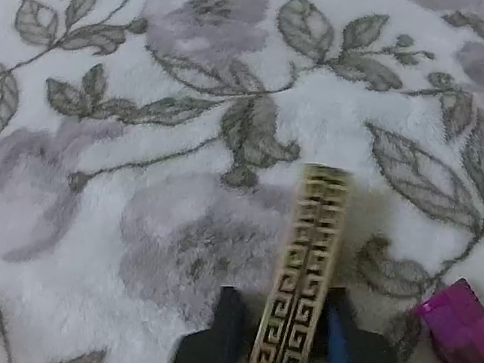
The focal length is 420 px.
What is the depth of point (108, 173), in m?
0.142
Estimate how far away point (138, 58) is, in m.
0.170
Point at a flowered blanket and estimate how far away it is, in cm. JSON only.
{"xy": [76, 149], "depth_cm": 14.6}
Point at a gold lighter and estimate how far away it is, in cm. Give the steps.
Position in the image: (299, 305)
Opposite edges: (270, 291), (324, 307)
Span in the image = √((324 − 270)² + (307 − 291)²) = 56 px
True span ≈ 1.5 cm
Distance from the camera = focal length × true span ÷ span in the image = 420 × 1.5 ÷ 56 = 11.2 cm
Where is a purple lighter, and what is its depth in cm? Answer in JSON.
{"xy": [473, 351], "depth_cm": 11.0}
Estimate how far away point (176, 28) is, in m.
0.179
